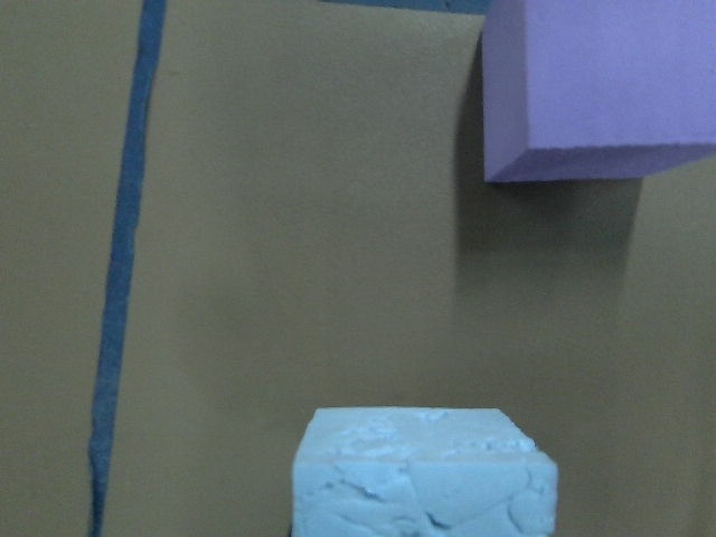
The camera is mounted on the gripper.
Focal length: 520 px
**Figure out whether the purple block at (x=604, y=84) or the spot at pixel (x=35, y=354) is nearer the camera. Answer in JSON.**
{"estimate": "purple block at (x=604, y=84)"}

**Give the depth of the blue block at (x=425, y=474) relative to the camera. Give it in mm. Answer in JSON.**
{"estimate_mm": 111}

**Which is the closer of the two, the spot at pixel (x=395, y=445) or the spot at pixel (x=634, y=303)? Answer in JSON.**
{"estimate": "spot at pixel (x=395, y=445)"}

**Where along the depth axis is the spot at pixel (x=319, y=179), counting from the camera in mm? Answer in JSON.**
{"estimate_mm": 202}

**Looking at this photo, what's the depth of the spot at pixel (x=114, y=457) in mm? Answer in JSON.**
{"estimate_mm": 206}

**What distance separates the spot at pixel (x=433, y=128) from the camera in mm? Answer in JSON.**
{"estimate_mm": 200}

